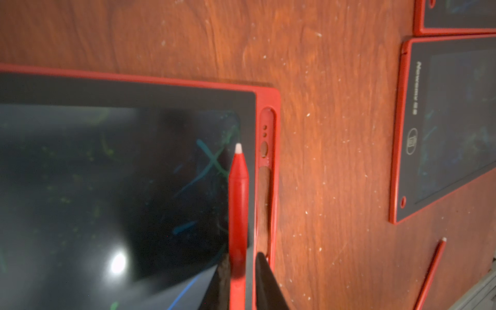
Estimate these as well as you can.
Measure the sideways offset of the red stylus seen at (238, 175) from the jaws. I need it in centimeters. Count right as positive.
-0.3
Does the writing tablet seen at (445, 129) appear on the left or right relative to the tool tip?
right
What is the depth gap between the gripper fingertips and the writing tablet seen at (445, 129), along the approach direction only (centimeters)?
9.4
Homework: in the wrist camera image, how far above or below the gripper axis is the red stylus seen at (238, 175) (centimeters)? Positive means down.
-4.9
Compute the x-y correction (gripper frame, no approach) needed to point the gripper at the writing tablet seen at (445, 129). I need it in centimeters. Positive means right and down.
(18.7, -3.9)
